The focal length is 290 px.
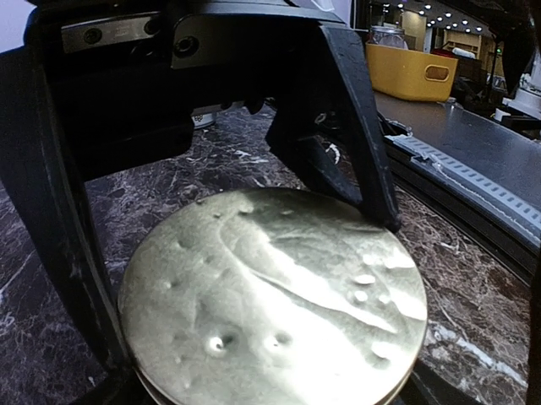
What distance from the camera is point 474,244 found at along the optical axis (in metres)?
0.175

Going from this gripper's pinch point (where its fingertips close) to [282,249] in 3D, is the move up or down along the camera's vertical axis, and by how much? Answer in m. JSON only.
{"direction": "up", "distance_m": 0.042}

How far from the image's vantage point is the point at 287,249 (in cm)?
7.8

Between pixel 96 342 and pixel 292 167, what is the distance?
10.3 cm

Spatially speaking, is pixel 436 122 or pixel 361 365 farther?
pixel 436 122

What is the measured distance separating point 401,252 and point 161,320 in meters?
0.066

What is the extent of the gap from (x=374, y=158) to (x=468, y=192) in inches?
8.54

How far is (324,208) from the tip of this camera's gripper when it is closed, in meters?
0.055

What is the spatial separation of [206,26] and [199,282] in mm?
72

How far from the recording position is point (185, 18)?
69 millimetres

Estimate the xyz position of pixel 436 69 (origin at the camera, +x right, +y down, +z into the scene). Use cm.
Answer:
(38.9, -30.3, 52.6)

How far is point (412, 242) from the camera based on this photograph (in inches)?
7.14

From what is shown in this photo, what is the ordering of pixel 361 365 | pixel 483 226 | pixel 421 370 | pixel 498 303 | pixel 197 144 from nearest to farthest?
pixel 361 365
pixel 421 370
pixel 498 303
pixel 483 226
pixel 197 144

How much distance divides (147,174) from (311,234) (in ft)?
0.746

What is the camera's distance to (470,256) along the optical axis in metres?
0.166

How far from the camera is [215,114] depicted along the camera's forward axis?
15.45 inches

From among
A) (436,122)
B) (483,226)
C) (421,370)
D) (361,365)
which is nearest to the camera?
(361,365)

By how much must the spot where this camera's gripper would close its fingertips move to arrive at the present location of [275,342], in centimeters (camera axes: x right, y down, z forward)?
(0.0, -2.5, -3.7)

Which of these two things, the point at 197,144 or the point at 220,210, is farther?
the point at 197,144

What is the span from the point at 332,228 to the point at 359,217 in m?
0.013

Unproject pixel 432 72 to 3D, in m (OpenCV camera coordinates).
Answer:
(0.377, -0.293, 0.530)

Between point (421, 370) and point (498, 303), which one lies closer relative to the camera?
point (421, 370)

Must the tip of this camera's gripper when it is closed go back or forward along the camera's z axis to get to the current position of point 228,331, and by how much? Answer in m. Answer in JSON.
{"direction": "back", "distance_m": 0.034}

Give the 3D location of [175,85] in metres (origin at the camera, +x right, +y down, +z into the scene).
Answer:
(-0.031, -0.042, 0.094)

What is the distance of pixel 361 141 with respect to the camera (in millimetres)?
89

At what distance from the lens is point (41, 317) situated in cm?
12.2

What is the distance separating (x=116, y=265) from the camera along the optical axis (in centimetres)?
16.3
